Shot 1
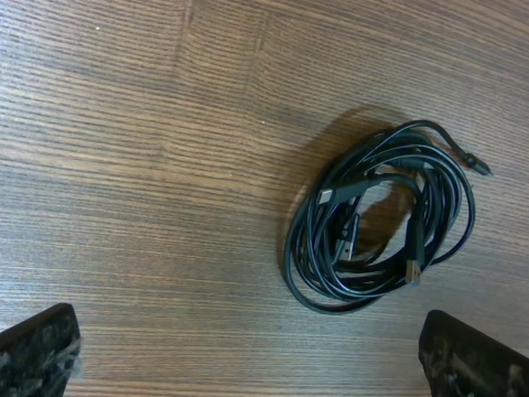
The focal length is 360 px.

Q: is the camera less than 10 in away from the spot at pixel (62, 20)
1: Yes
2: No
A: 1
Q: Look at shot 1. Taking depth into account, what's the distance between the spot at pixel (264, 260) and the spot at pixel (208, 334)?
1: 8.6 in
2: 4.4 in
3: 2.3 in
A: 3
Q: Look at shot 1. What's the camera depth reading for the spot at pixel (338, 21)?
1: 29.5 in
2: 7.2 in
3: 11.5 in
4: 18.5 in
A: 2
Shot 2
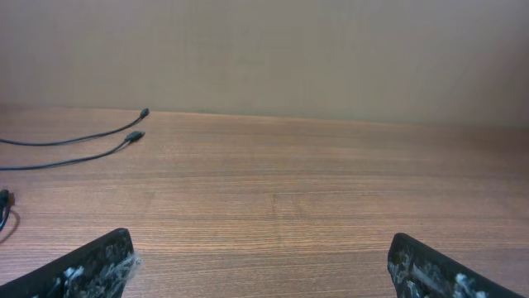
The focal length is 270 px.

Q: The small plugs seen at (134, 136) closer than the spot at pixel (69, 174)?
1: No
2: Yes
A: 1
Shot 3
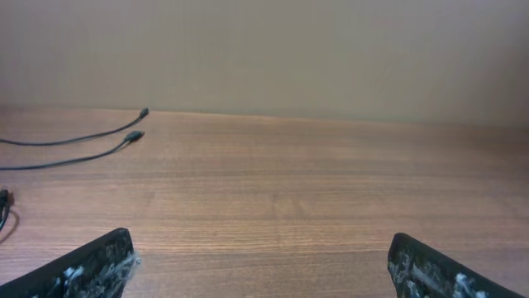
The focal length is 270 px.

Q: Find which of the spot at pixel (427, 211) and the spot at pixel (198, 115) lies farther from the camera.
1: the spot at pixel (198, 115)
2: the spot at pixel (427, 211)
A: 1
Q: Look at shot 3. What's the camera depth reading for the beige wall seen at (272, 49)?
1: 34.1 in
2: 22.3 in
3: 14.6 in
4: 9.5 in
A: 2
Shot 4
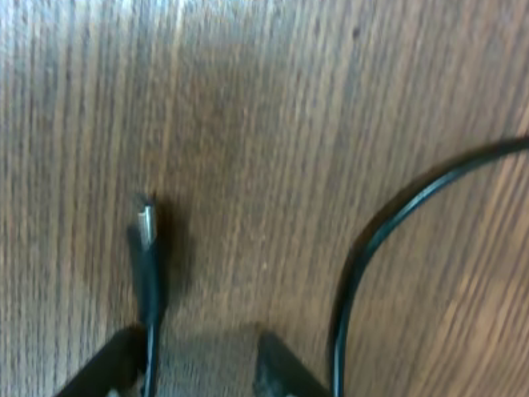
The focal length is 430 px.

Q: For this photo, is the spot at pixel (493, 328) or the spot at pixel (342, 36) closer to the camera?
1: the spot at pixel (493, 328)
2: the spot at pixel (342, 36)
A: 2
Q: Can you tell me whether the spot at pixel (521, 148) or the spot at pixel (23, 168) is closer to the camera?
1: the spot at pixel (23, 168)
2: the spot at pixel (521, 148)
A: 1
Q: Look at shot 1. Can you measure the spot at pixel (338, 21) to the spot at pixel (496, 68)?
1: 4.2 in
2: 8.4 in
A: 1
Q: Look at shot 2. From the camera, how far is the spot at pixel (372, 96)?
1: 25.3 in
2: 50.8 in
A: 1
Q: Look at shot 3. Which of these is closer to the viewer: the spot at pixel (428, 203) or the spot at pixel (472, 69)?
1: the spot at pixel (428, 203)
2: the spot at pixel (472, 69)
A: 1
